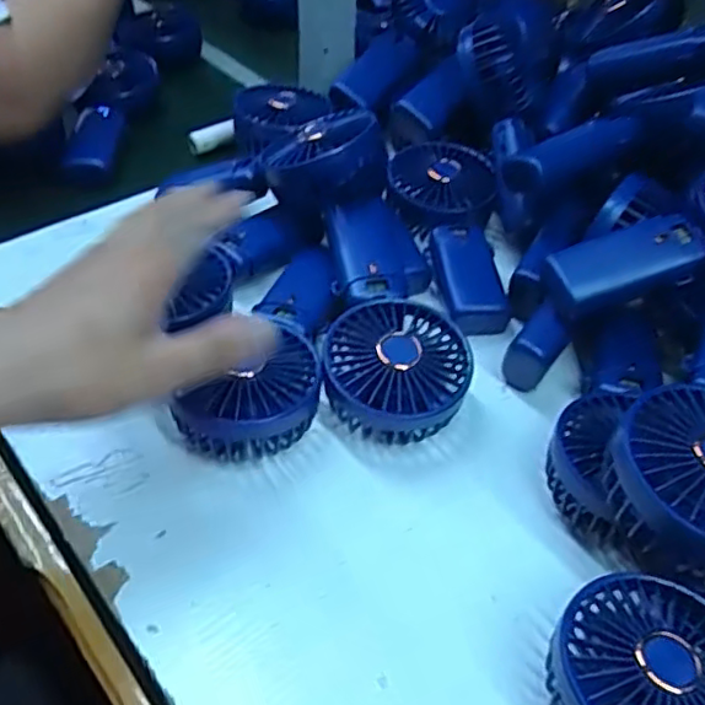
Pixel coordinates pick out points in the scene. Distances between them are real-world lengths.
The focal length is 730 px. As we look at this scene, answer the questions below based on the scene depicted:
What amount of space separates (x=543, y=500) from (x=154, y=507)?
0.709 feet

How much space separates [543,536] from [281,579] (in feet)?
0.468

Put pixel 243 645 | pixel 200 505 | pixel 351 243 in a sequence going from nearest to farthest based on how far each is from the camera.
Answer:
pixel 243 645 → pixel 200 505 → pixel 351 243

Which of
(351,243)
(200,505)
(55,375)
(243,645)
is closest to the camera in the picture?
(55,375)

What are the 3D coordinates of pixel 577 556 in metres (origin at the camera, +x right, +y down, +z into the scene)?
(0.120, 0.109, 0.392)

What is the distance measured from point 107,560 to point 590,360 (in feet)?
1.037

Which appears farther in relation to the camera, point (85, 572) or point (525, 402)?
point (525, 402)

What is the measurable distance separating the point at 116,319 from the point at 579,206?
341 millimetres

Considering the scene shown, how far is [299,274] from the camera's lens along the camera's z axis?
0.500m

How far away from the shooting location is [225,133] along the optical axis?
0.713m

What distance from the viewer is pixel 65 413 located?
0.321 m

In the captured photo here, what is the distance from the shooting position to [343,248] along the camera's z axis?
0.483 metres

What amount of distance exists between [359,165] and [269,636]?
299 millimetres

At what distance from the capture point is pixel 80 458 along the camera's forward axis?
1.365 feet

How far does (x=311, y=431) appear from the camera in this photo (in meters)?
0.437

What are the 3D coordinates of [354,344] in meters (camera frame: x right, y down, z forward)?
(0.001, -0.005, 0.438)

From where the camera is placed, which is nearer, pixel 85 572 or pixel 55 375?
pixel 55 375

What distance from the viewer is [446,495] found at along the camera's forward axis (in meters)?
0.411

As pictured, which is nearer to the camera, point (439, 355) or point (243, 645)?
point (243, 645)

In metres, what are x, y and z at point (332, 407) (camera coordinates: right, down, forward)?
(-0.012, 0.033, 0.446)

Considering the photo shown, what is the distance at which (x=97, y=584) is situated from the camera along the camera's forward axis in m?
0.365

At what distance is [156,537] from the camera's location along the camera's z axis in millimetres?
385

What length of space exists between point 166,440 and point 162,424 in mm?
10
